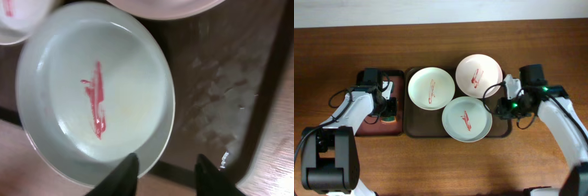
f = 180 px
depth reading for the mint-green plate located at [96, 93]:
20.1cm.
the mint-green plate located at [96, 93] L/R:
Left.
